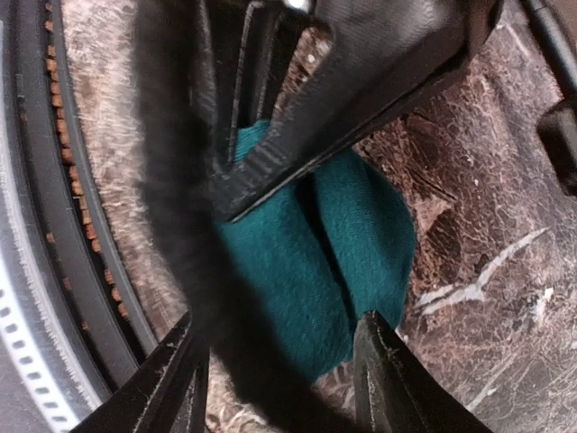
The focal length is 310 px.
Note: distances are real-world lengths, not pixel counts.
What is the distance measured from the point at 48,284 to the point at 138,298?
0.060 metres

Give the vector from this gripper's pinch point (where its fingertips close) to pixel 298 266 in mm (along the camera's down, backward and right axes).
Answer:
(-13, -27, 6)

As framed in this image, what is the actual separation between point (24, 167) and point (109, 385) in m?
0.126

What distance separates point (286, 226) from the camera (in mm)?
107

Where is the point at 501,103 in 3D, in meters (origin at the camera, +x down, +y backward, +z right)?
(-0.048, -0.102, 0.094)

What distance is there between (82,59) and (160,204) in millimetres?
89

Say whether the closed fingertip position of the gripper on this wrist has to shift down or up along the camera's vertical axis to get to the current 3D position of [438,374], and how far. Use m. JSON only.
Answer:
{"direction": "down", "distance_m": 0.039}

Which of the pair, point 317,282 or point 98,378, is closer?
point 317,282

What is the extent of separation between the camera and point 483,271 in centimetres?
10.7

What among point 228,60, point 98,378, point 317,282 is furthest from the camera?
point 98,378

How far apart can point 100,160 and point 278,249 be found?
0.089m

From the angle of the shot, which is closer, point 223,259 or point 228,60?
point 228,60

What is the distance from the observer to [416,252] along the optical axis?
0.360 ft

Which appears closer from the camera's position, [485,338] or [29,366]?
[485,338]

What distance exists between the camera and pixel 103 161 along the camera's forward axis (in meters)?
0.121

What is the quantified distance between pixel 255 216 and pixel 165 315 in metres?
0.061

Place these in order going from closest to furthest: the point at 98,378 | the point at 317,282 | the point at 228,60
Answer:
the point at 228,60
the point at 317,282
the point at 98,378

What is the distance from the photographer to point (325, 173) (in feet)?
0.335

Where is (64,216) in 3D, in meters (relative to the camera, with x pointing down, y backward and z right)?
(-0.001, -0.125, -0.104)

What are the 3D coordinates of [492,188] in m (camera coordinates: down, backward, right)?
(-0.012, -0.105, 0.087)

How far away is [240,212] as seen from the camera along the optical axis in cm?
8.7

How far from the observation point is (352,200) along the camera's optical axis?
103 mm

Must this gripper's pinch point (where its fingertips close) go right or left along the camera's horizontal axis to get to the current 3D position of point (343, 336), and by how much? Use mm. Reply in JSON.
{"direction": "right", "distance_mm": 23}

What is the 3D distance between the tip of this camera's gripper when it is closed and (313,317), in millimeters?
31

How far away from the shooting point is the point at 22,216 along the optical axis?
0.127 meters

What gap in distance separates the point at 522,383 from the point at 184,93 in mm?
211

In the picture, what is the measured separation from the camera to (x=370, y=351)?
67mm
